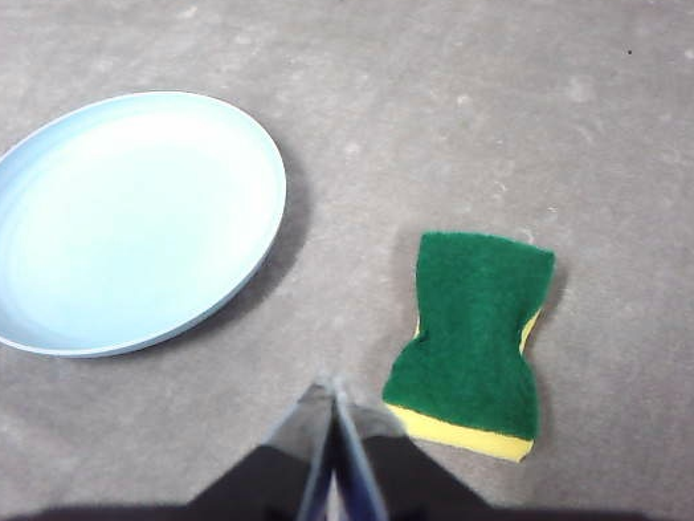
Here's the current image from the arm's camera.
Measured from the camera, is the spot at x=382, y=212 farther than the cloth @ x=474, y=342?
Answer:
Yes.
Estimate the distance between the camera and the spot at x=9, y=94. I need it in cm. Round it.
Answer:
About 47 centimeters.
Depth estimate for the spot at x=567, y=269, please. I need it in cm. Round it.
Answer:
About 33 centimeters.
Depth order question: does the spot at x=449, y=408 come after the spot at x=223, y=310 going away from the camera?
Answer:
No.
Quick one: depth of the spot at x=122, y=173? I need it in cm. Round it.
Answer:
About 40 centimeters.
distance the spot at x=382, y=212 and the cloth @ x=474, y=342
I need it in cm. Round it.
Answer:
About 12 centimeters.
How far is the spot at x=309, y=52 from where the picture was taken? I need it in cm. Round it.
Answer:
About 46 centimeters.
